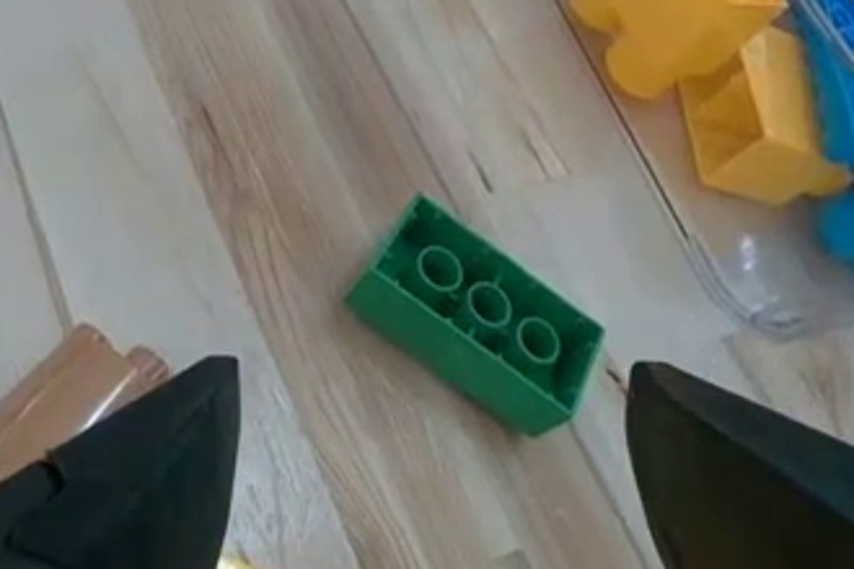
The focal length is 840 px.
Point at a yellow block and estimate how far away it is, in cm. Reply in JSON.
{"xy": [751, 104], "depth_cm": 30.3}
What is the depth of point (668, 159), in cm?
32.0
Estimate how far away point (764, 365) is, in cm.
28.4
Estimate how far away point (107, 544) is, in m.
0.06
